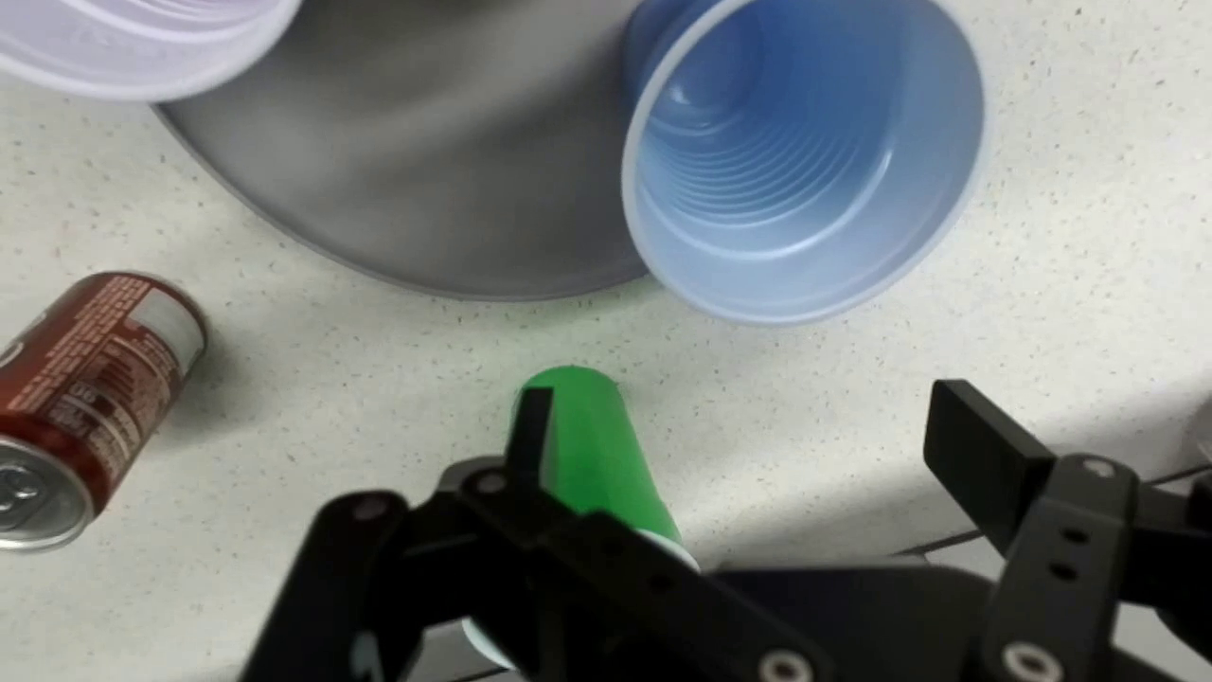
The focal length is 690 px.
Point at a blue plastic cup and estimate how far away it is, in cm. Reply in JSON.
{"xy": [806, 135], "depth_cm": 23.3}
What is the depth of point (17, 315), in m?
0.298
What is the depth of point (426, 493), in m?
0.382
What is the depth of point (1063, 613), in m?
0.075
